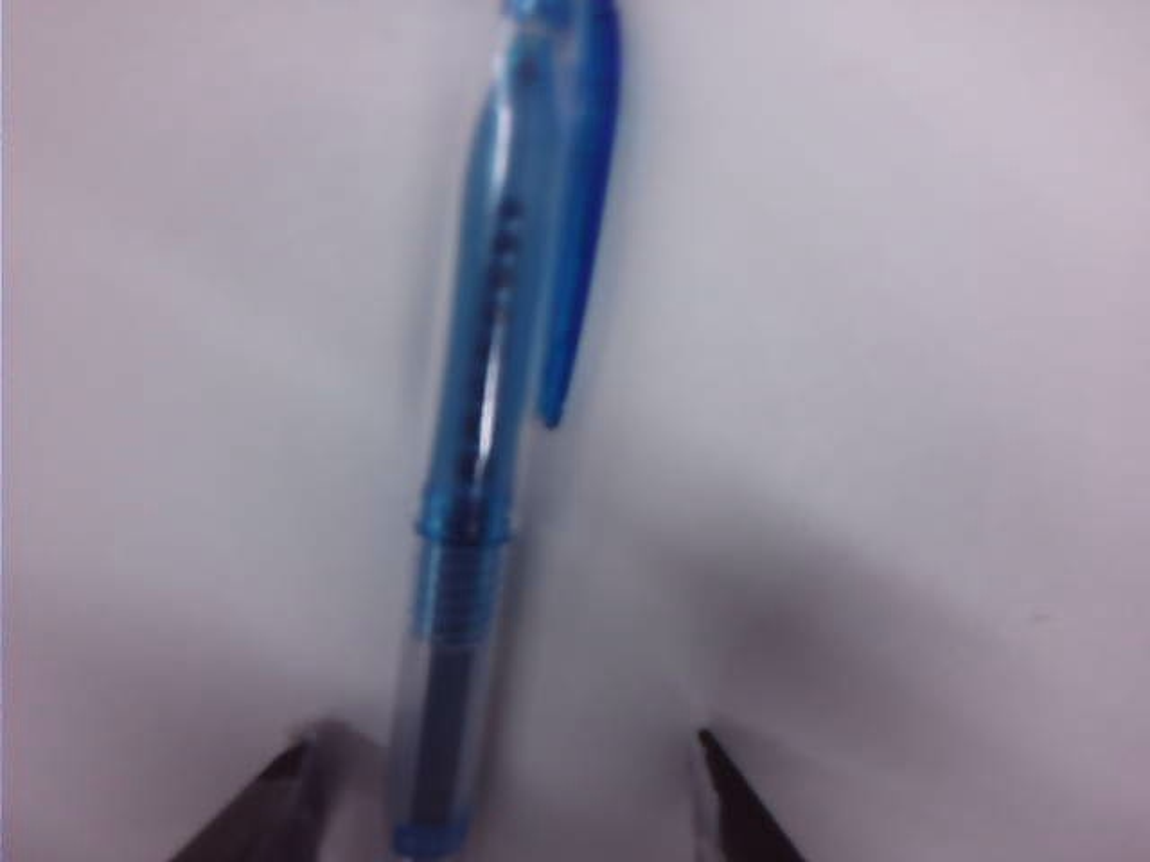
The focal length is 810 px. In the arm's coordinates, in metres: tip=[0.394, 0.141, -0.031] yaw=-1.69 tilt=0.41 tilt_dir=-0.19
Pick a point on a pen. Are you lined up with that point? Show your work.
Pen: at (541, 148)
Spot straight below the gripper: (516, 694)
Offset right in the picture ≈ 0.003 m
Offset up in the picture ≈ 0.067 m
Picture right, in the arm's axes = (cos(yaw), sin(yaw)) = (cos(-1.69), sin(-1.69)) = (-0.119, -0.993)
Picture up, in the arm's axes = (-sin(yaw), cos(yaw)) = (0.993, -0.119)
Move = offset right · picture right + offset up · picture up = 0.003 · (-0.119, -0.993) + 0.067 · (0.993, -0.119) = (0.066, -0.011) m
Goal = tip + move = (0.394, 0.141) + (0.066, -0.011) = (0.460, 0.130) m
Length of the move = √(0.066² + (-0.011)²) = 0.067 m
Lined up (within 0.02 m)? 0.067 ≥ 0.02, so no
